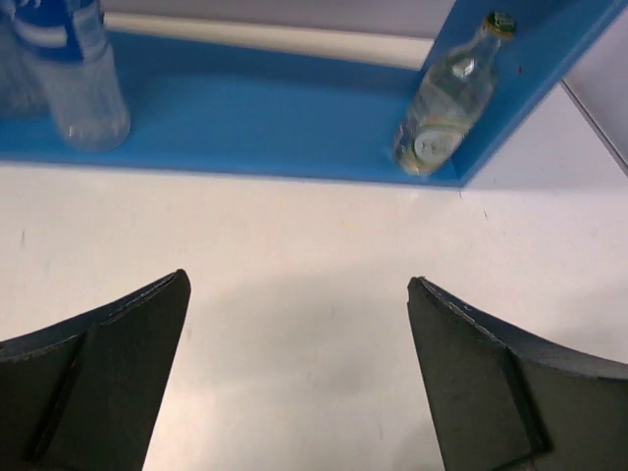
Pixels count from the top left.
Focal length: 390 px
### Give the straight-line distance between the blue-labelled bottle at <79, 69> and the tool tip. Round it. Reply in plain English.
The Euclidean distance from the gripper fingertips to the blue-labelled bottle at <79, 69> is 26 centimetres.

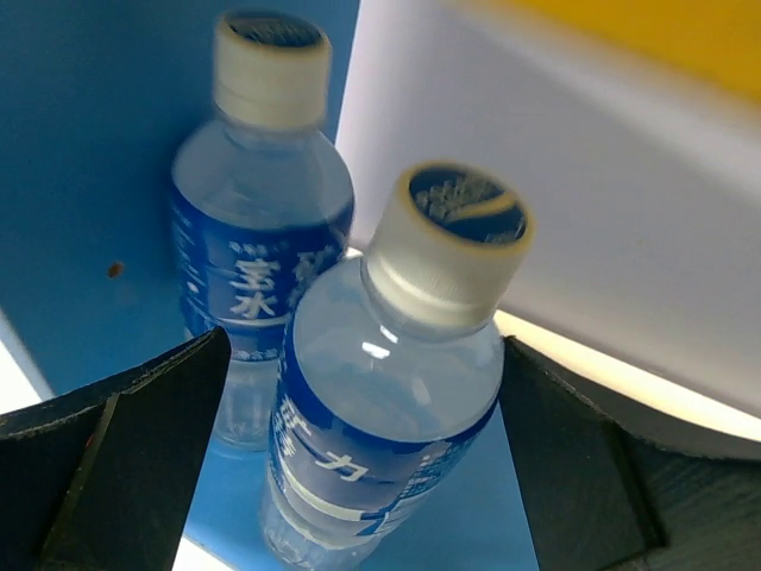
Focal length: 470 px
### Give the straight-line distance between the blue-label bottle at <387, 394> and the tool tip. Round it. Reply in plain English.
The Euclidean distance from the gripper fingertips to the blue-label bottle at <387, 394> is 5 centimetres.

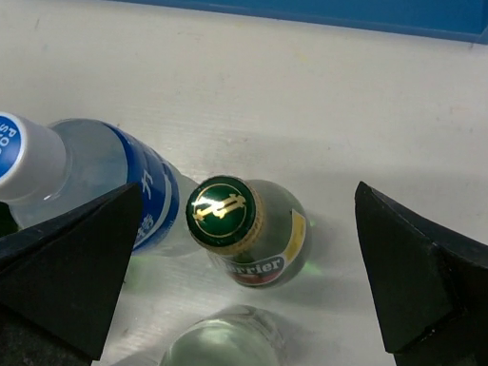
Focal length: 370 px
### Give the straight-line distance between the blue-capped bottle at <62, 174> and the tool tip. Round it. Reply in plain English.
The Euclidean distance from the gripper fingertips to the blue-capped bottle at <62, 174> is 7 centimetres.

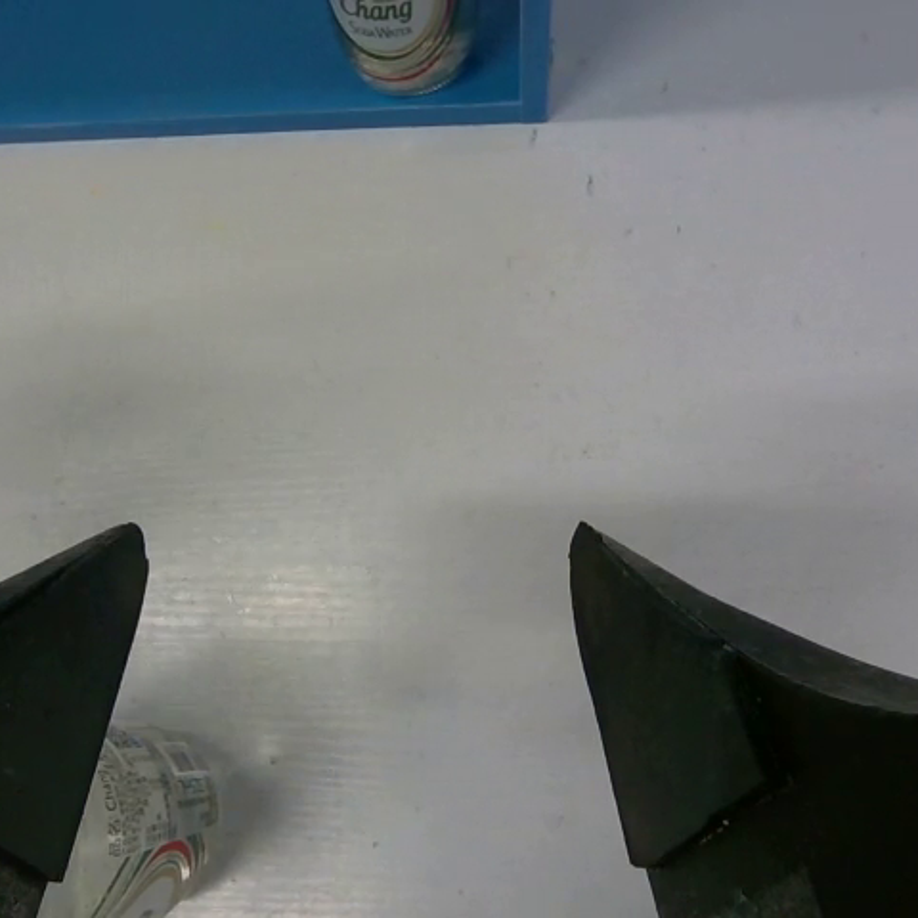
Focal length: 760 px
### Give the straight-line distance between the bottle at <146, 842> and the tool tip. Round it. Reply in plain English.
The Euclidean distance from the gripper fingertips to the bottle at <146, 842> is 12 centimetres.

